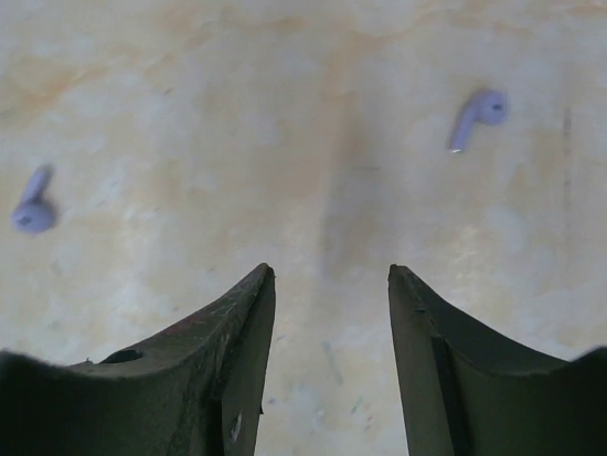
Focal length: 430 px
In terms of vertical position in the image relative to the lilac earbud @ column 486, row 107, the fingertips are further down.
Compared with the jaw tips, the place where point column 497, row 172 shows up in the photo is higher.
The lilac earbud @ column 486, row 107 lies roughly 110 mm from the fingertips.
